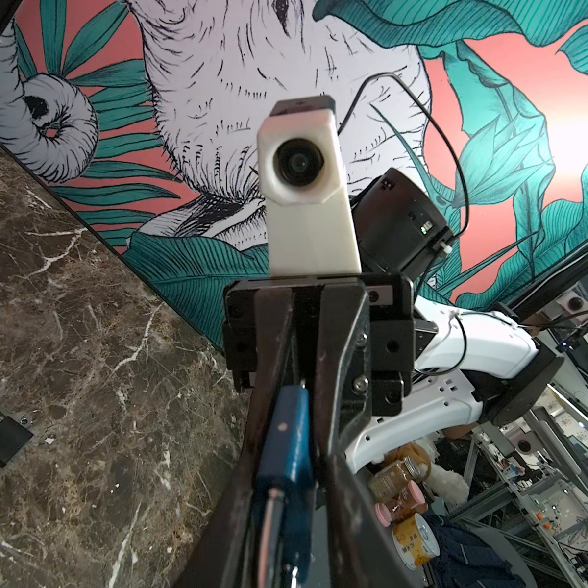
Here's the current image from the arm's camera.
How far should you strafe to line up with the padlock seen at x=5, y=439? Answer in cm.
24.1 cm left

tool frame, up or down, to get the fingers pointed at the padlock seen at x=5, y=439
Down

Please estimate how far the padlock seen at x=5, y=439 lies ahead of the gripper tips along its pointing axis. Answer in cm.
About 14.0 cm

